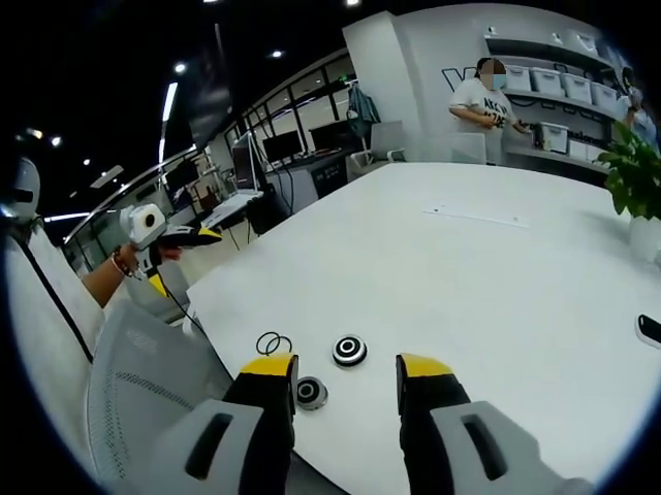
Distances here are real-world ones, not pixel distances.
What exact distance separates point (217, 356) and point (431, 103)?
2.732 m

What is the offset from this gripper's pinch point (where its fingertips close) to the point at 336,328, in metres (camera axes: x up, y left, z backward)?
(-0.049, 0.010, -0.185)

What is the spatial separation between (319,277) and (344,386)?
23.2 centimetres

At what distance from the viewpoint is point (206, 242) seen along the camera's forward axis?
1.139ft

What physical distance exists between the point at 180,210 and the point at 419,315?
4.128m

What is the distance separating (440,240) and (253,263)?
1.517ft

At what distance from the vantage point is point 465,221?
461 millimetres

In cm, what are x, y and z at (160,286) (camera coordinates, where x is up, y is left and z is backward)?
(-4.8, 26.6, -24.1)

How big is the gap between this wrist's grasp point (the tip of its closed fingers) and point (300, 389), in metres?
0.142

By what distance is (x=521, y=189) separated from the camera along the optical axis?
1.746 ft

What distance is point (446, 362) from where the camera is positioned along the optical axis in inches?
8.47

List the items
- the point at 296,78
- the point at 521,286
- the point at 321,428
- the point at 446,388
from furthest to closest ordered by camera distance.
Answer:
the point at 296,78, the point at 521,286, the point at 321,428, the point at 446,388

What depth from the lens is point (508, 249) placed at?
0.338 meters

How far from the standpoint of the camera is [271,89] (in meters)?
3.343

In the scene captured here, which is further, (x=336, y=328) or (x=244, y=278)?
(x=244, y=278)

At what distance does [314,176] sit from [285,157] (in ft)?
2.632

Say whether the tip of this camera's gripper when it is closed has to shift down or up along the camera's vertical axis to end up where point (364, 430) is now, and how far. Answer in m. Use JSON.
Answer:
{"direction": "down", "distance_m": 0.125}

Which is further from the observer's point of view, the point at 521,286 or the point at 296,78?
the point at 296,78

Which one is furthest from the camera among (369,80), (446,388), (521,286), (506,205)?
(369,80)

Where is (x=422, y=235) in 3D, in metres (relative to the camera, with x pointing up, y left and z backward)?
(0.040, -0.183, -0.459)

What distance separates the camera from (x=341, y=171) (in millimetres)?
2420

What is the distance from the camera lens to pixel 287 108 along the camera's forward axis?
12.412 feet

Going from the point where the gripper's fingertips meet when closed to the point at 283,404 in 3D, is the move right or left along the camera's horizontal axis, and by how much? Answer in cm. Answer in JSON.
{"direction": "left", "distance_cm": 2.5}

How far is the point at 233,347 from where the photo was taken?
0.319 m

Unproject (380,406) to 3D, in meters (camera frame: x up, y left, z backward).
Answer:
(-0.168, -0.044, -0.194)

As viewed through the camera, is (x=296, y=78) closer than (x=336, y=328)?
No

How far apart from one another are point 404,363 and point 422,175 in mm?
896
